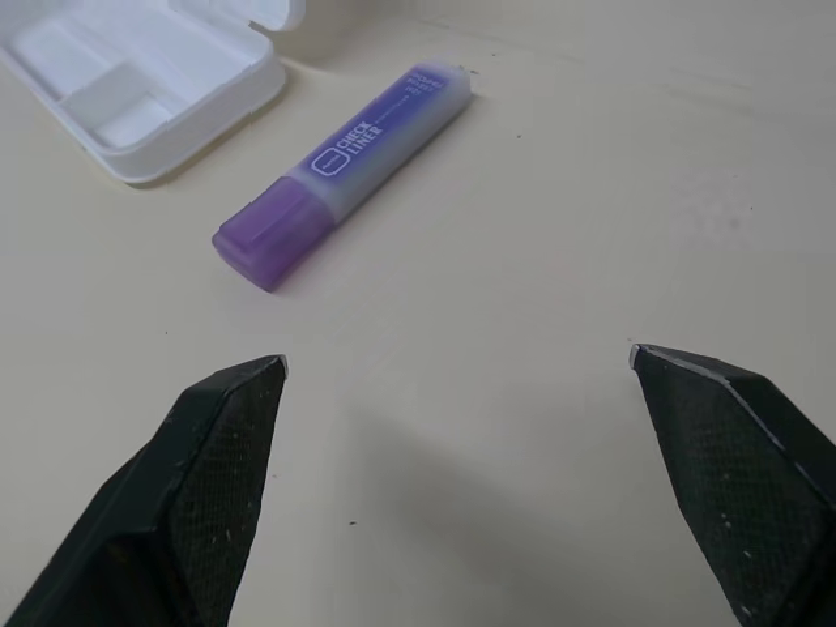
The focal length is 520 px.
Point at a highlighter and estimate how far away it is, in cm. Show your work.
Position in the image: (342, 170)
Edge pixels: (323, 144), (371, 195)
Span in pixels = √((371 − 323)² + (195 − 144)²) = 70 px
True span ≈ 2.5 cm
Distance = focal length × true span / span in pixels = 520 × 2.5 / 70 = 18.6 cm
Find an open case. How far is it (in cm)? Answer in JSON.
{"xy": [150, 79], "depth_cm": 23.2}
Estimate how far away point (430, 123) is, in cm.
18.9
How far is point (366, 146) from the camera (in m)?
0.179
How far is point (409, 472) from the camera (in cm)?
12.0
